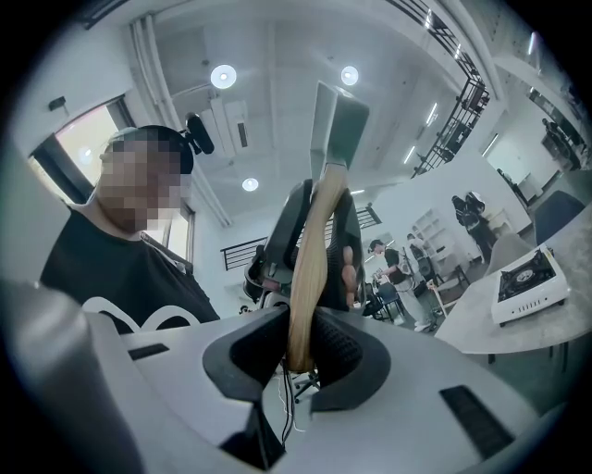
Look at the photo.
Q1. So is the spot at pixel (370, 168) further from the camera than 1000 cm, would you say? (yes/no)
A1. no

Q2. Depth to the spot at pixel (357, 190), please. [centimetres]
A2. around 590.5 cm

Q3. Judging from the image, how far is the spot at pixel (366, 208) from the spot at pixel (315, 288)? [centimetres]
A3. around 624.9 cm

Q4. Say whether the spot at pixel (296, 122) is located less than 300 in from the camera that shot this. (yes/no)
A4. yes

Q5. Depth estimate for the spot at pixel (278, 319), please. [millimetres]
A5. around 85 mm

